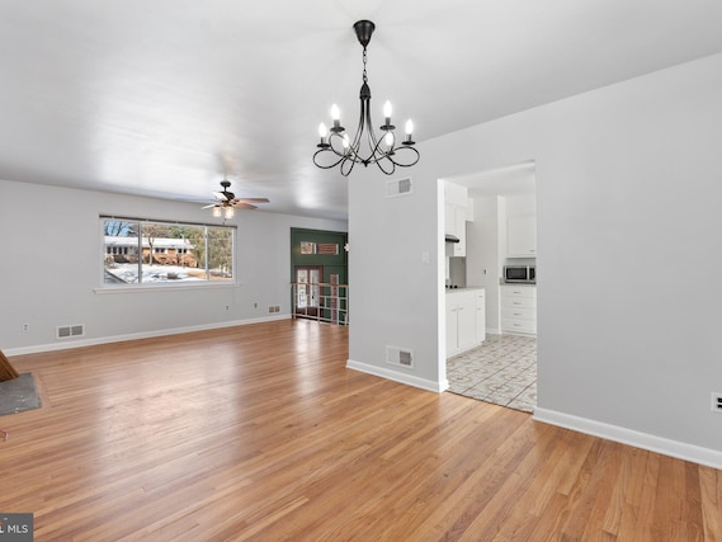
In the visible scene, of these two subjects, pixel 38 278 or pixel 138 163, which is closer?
pixel 138 163

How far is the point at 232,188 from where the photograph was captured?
5.83 metres

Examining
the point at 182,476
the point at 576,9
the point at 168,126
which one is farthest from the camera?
the point at 168,126

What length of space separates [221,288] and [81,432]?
495 cm

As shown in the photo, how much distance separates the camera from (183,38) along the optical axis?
1972 millimetres

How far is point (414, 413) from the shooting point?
312cm

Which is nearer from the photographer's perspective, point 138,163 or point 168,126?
point 168,126

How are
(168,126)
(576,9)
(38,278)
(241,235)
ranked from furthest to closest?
(241,235)
(38,278)
(168,126)
(576,9)

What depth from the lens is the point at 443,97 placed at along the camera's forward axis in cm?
275

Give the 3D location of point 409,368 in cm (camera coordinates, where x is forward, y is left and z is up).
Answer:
(388, -50, -104)

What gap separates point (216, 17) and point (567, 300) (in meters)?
2.96

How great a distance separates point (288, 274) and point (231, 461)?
6636 mm

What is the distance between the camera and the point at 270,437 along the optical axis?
2670 millimetres

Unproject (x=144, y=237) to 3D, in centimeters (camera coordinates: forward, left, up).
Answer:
(655, 397, 60)

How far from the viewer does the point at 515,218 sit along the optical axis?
264 inches

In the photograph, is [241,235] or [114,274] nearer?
[114,274]

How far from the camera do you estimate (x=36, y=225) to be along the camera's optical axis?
5332 millimetres

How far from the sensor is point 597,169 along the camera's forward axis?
2725mm

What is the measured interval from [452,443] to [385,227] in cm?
229

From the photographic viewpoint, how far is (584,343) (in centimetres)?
279

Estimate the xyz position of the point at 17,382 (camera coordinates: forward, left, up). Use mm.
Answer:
(3916, 3796, -1231)

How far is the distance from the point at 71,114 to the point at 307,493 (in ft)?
11.1

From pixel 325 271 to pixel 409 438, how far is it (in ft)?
24.6
